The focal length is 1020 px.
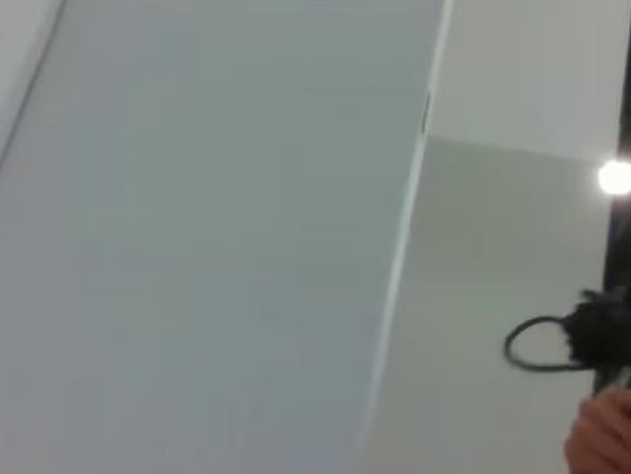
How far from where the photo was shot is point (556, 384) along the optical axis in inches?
71.41

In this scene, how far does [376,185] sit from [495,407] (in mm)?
984

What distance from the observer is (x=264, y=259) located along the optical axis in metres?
0.878

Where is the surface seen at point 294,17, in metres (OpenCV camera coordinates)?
(-0.020, -0.211, 0.977)

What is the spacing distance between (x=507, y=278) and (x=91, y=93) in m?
1.126

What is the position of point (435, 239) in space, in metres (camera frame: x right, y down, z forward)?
(0.226, 0.005, 1.929)

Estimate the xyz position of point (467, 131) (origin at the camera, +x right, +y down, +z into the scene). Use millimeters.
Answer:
(301, -208, 2030)

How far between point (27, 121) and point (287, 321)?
0.309 m

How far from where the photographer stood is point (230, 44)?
0.965m

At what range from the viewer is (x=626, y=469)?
80.6 centimetres

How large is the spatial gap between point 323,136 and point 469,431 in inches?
38.64

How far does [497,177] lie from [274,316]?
1.209m

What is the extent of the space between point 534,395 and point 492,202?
38.0 centimetres

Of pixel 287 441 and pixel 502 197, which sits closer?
pixel 287 441

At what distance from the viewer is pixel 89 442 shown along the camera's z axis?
0.819 m

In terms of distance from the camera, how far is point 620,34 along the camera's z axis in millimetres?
2143

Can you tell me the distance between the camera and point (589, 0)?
217.7cm

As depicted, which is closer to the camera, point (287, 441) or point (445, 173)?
point (287, 441)

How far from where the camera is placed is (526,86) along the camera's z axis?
207.9 centimetres

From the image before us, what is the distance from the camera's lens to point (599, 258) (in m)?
1.922

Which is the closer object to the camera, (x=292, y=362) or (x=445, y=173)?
(x=292, y=362)
